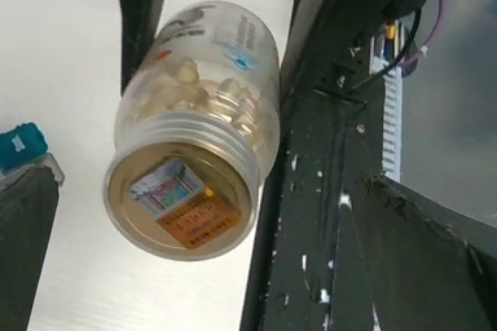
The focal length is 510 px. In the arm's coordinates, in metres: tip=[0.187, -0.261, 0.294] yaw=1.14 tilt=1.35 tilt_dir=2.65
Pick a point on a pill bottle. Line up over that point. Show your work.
Pill bottle: at (197, 117)
Spot straight below the gripper: (203, 178)
Error right in the picture ≈ -0.009 m
Error up in the picture ≈ 0.006 m
Picture right, in the arm's axes = (cos(yaw), sin(yaw)) = (cos(1.14), sin(1.14)) = (0.418, 0.909)
Picture up, in the arm's axes = (-sin(yaw), cos(yaw)) = (-0.909, 0.418)
Move = error right × picture right + error up × picture up = -0.009 × (0.418, 0.909) + 0.006 × (-0.909, 0.418) = (-0.009, -0.006) m
Target = tip + move = (0.187, -0.261) + (-0.009, -0.006) = (0.178, -0.267) m
Distance to move = √((-0.009)² + (-0.006)²) = 0.011 m
Lined up before moving (within 0.02 m)? 0.011 < 0.02, so yes
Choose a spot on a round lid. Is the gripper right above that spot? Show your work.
Round lid: at (177, 201)
Spot straight below the gripper: (203, 178)
Error right in the picture ≈ -0.011 m
Error up in the picture ≈ -0.013 m
Picture right, in the arm's axes = (cos(yaw), sin(yaw)) = (cos(1.14), sin(1.14)) = (0.418, 0.909)
Picture up, in the arm's axes = (-sin(yaw), cos(yaw)) = (-0.909, 0.418)
Move = error right × picture right + error up × picture up = -0.011 × (0.418, 0.909) + (-0.013) × (-0.909, 0.418) = (0.007, -0.015) m
Target = tip + move = (0.187, -0.261) + (0.007, -0.015) = (0.194, -0.276) m
Distance to move = √(0.007² + (-0.015)²) = 0.017 m
Lined up (within 0.02 m)? 0.017 < 0.02, so yes
